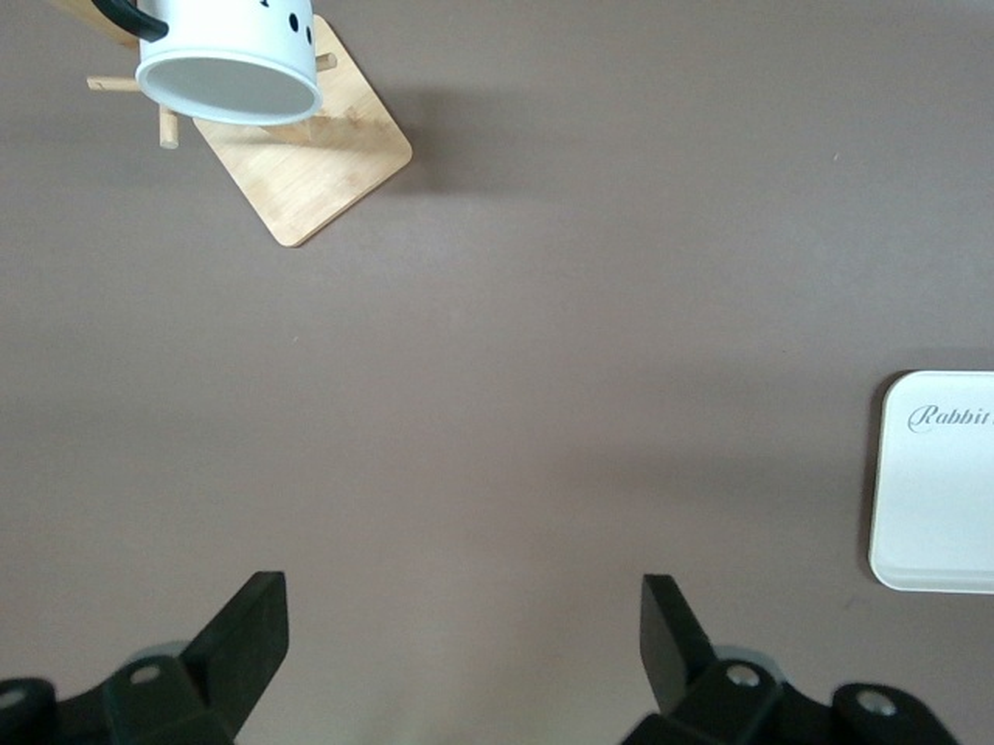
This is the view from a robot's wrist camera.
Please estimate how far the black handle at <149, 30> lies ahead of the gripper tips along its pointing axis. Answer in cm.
That'd be 13.3 cm.
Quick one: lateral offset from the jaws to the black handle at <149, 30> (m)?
I'd say 0.154 m to the left.
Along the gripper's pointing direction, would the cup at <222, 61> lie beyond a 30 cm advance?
No
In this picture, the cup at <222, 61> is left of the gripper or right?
That's left.
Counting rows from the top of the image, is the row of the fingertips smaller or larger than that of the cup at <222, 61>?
The row number is larger for the fingertips.
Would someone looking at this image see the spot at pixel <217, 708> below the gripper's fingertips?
Yes.
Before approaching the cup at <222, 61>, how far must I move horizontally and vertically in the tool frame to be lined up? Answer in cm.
You'd move 13.0 cm to the left and 20.9 cm up.
